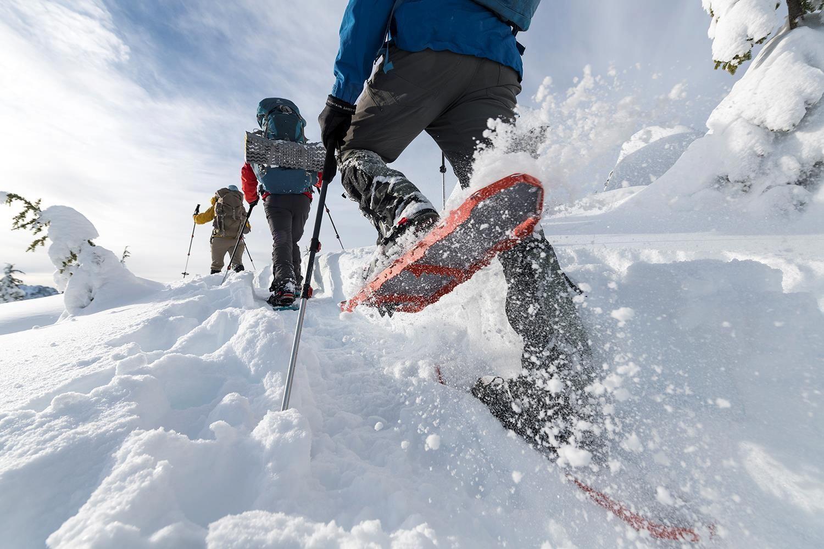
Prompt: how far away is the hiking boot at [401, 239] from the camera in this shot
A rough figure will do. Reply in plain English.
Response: About 1.1 m from the camera.

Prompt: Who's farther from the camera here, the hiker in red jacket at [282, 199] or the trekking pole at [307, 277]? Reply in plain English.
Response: The hiker in red jacket is the more distant one.

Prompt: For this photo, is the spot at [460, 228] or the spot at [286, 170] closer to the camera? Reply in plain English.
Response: The spot at [460, 228], I think.

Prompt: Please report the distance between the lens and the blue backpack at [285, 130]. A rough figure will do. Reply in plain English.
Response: Its depth is about 2.5 m.

